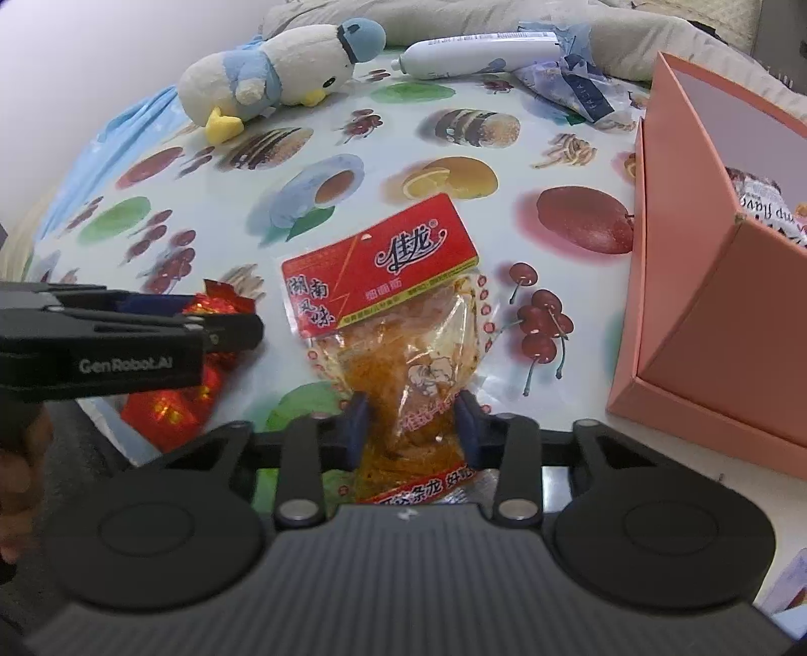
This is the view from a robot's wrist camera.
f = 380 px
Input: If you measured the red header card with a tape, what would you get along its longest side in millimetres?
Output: ~92 mm
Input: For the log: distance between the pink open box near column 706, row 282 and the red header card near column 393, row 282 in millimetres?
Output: ~130 mm
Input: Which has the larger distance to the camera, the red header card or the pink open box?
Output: the red header card
